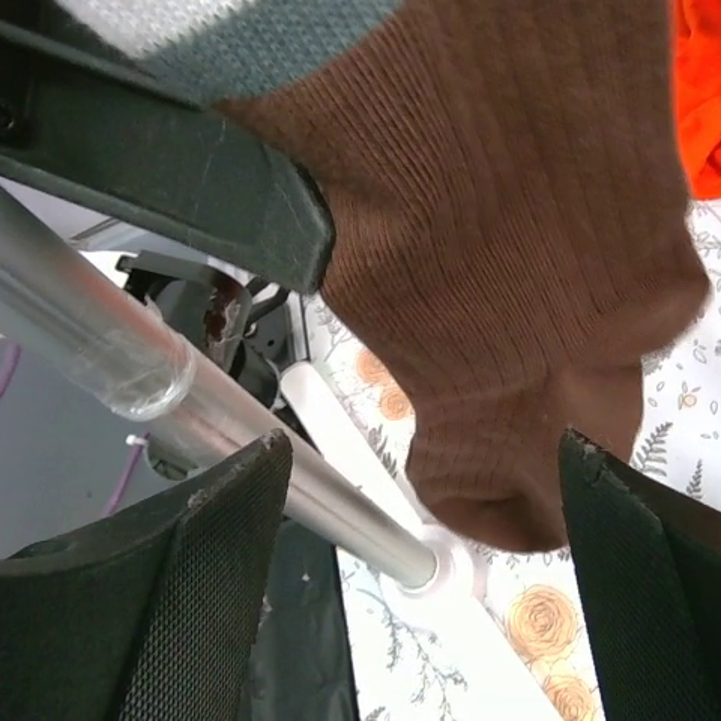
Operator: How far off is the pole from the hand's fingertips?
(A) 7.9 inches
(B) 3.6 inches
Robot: (B) 3.6 inches
